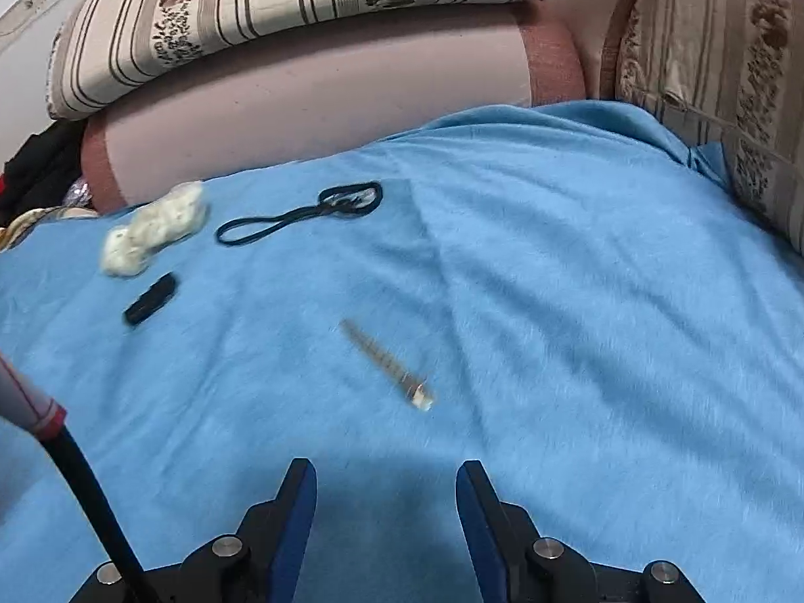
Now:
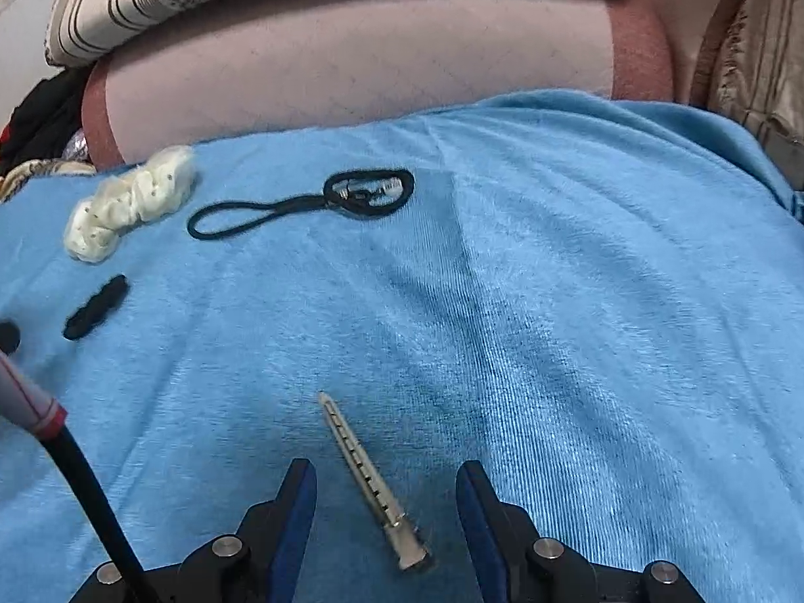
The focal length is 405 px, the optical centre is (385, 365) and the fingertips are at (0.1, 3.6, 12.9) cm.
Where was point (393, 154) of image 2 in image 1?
[363, 172]
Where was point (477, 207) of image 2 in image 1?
[431, 201]
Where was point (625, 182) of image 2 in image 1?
[544, 168]
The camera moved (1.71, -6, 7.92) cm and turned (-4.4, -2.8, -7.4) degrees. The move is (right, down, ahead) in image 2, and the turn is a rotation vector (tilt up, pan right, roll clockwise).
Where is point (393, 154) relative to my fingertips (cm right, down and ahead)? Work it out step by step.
Match in image 1: (363, 172)
Lens distortion: too large to triangulate
Depth by eye ≈ 27.8 cm
Right of the camera ≈ 0.6 cm
Down from the camera ≈ -16.0 cm
Offset = (right, down, depth) - fingertips = (0.6, -16.0, 27.8) - (0.1, 3.6, 12.9) = (0.5, -19.6, 14.9) cm
Between the fingers? no
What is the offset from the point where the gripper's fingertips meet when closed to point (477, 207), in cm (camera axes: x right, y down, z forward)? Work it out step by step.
Match in image 1: (431, 201)
Lens distortion: too large to triangulate
Depth by eye ≈ 21.1 cm
Right of the camera ≈ 5.2 cm
Down from the camera ≈ -8.8 cm
Offset = (right, down, depth) - fingertips = (5.2, -8.8, 21.1) - (0.1, 3.6, 12.9) = (5.1, -12.4, 8.2) cm
Between the fingers? no
